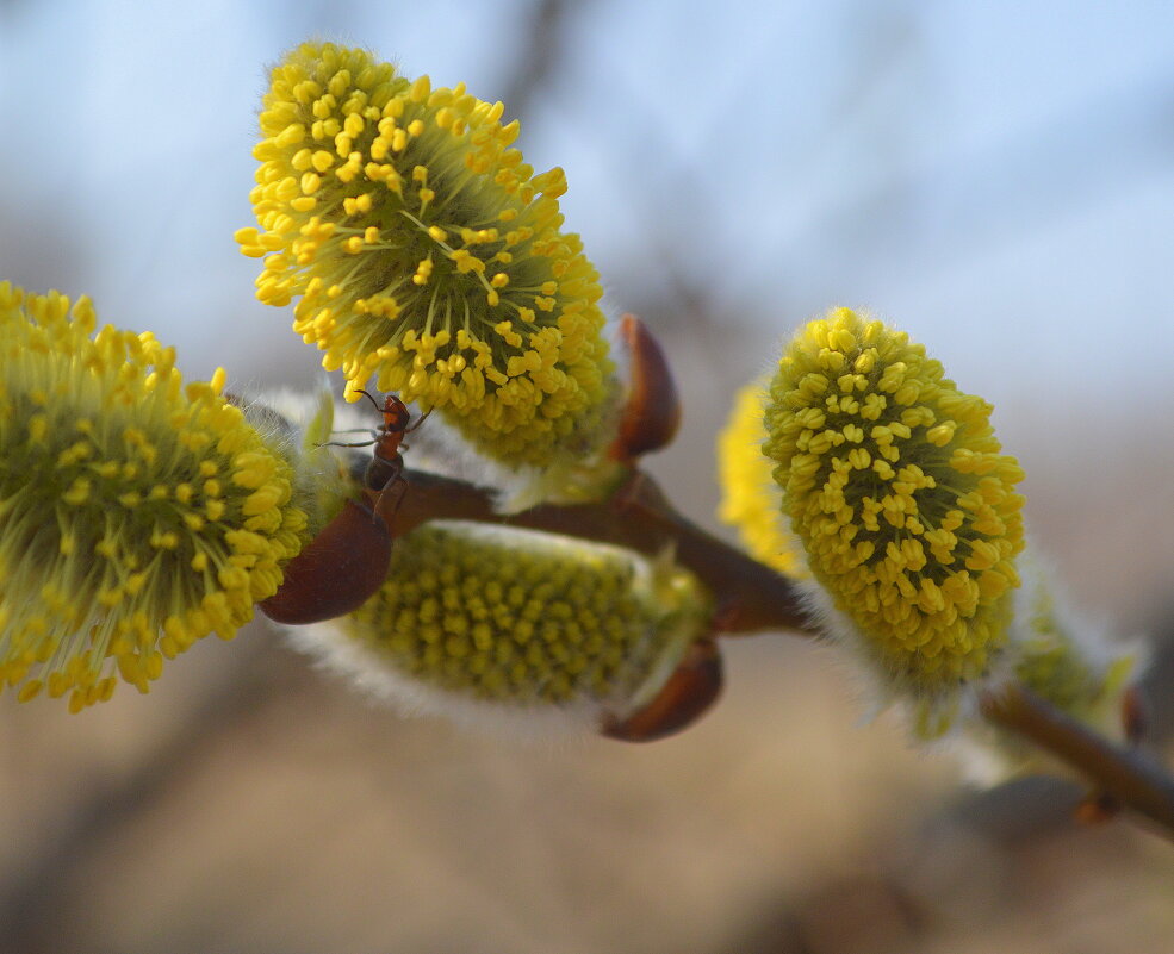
The reddish bud scale at [646, 396] lies at roughly 96 millimetres from the camera.
Side to side, the width of the pollen-covered catkin at [429, 254] is about 16 millimetres.
The object referred to as the pollen-covered catkin at [429, 254] is roughly 26 millimetres long.
In this image, the depth of the willow branch at [631, 531] is roughly 98 millimetres.
